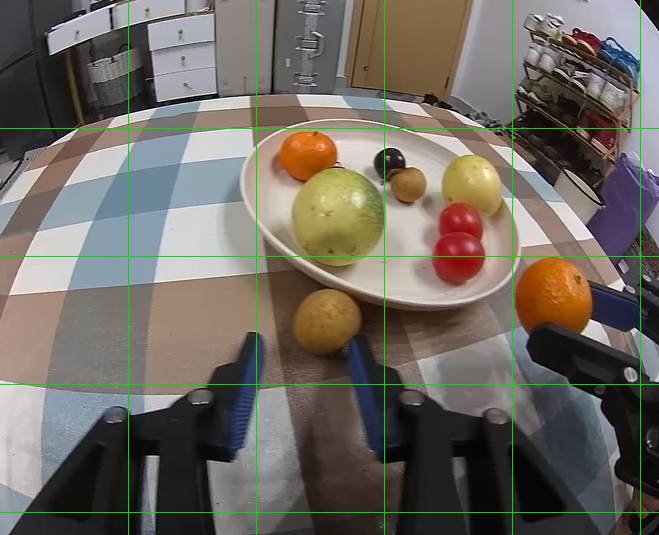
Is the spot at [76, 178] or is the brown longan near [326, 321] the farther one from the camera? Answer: spot at [76, 178]
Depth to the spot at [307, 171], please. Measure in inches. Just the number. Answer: 9.1
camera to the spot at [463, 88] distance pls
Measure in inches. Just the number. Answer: 84.5
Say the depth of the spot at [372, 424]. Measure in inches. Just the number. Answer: 3.0
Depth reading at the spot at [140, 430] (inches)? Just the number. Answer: 2.4
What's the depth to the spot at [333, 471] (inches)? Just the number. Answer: 4.5
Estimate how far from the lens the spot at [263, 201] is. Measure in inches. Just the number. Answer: 8.3
